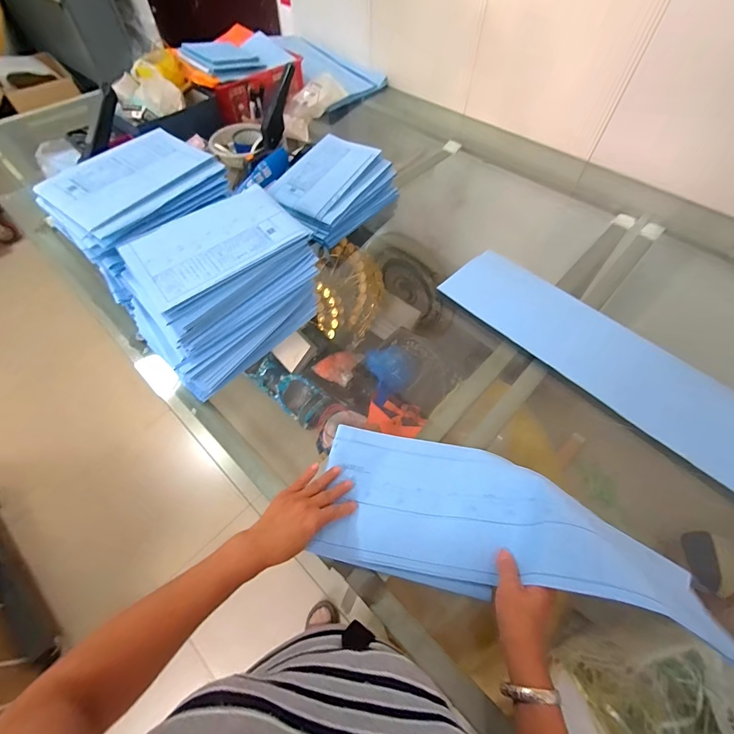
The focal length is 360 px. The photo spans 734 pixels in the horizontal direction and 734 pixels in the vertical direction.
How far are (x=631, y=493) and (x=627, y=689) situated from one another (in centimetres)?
102.4

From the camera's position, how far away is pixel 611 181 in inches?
47.98

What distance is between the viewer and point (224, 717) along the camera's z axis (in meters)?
0.260

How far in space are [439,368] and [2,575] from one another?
1.685 meters

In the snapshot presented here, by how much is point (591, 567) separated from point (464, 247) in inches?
60.00

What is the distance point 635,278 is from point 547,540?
1306 millimetres

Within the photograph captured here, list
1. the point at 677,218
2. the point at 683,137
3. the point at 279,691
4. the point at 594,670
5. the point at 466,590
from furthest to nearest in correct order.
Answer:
the point at 677,218
the point at 683,137
the point at 594,670
the point at 466,590
the point at 279,691

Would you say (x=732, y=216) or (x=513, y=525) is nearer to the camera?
(x=513, y=525)

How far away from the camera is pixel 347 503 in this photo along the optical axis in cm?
57.9

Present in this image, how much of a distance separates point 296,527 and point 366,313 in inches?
51.64

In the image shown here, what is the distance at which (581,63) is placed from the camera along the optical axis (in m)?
1.097

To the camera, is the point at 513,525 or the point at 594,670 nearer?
the point at 513,525

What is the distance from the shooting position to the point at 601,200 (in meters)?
1.258

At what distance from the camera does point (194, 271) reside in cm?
63.6

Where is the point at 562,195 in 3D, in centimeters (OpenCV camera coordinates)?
(72.1, -63.1, 134.1)

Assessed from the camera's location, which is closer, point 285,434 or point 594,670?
point 594,670

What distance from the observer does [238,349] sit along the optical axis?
2.299 feet

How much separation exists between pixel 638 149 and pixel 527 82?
1.374 feet

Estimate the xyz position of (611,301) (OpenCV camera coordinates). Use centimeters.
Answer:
(98.8, -26.6, 147.2)

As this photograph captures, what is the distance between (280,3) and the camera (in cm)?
164.2

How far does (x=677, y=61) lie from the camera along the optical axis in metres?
0.958

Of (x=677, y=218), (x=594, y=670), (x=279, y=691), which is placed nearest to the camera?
(x=279, y=691)

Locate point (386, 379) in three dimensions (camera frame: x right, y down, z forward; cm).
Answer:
(7.0, 4.7, 135.2)
